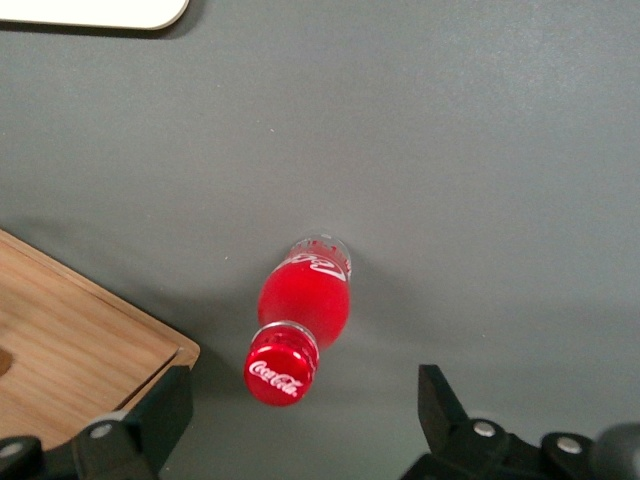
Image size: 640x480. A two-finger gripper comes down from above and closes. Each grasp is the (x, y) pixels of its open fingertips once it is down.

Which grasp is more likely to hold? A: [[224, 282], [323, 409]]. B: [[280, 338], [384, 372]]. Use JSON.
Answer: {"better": "A", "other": "finger_hits_object"}

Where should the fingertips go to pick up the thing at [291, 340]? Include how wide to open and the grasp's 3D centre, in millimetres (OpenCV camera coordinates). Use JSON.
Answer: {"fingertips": [[236, 323], [340, 356]], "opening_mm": 49, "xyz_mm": [-16, 44, 172]}

